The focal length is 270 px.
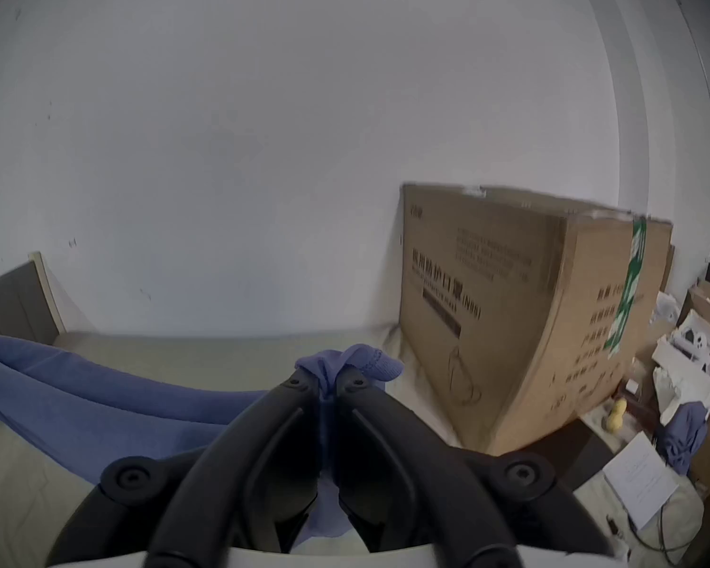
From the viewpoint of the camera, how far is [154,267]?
0.755 meters

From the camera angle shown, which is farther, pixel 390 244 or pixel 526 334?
pixel 390 244

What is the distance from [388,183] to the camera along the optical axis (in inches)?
31.74

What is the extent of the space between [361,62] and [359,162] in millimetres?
329

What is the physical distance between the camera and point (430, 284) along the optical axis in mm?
693

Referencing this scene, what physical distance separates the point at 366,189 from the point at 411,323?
0.446 m

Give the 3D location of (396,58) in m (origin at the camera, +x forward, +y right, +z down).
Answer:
(0.645, 0.154, -0.702)

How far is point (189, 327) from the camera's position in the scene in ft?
2.833

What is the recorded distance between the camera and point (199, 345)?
32.00 inches

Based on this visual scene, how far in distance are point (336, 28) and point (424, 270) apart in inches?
31.29

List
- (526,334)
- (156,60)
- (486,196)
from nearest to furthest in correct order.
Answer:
(526,334) < (486,196) < (156,60)

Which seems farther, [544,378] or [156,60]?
[156,60]

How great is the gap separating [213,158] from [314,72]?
0.406m

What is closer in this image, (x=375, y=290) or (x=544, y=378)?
(x=544, y=378)

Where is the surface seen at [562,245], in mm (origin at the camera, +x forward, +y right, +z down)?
(270, 258, -39)

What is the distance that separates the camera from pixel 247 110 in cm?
63.7

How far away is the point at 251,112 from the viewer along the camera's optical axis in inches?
25.28

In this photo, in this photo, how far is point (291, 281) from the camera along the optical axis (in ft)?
2.859

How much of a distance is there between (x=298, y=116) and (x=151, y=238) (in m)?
0.630

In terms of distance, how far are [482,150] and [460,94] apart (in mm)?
212

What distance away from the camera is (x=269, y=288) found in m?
0.867

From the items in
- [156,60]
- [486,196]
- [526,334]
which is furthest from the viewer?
[156,60]

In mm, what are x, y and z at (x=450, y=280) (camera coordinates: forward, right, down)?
(586, 215, -4)
